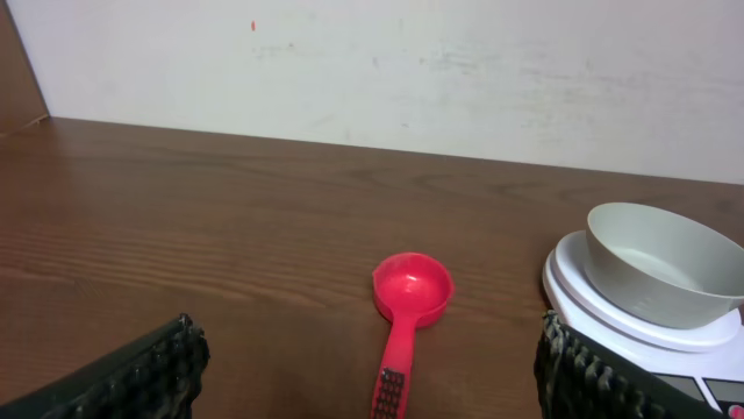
In the wrist camera image, what side-to-side and up-down translation aligns the tool tip with the scale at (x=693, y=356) in centimeters?
23.7 cm right, 14.8 cm down.
how far is the scale in front of gripper along the direction its pointing
In centimeters, please.
~13.2 cm.
Give the along-axis distance from the fingertip plane to the scoop at (x=414, y=286). In centimeters, please.
~19.2 cm.
In the left-right direction, how far is the scoop at (x=414, y=286) from the fingers in centimeters?
3.4 cm right.
